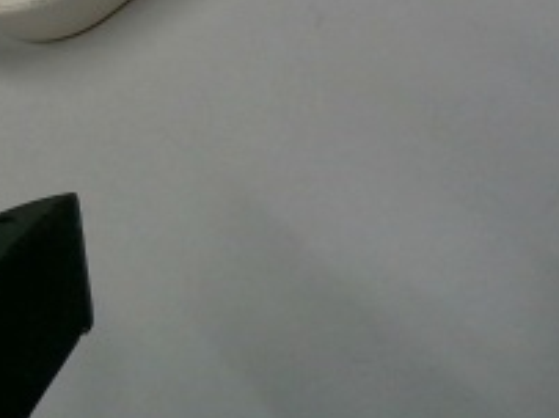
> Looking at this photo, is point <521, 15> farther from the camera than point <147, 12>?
No
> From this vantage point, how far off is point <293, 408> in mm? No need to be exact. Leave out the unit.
112
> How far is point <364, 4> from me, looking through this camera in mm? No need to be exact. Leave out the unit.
159
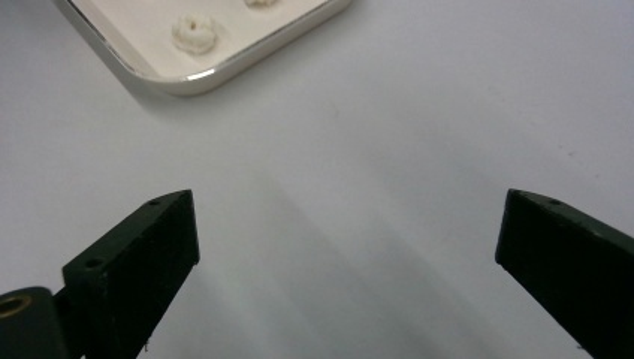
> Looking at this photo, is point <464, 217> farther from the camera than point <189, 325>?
Yes
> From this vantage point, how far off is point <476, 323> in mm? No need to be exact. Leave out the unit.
123
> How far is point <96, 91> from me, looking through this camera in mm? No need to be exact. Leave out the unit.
162
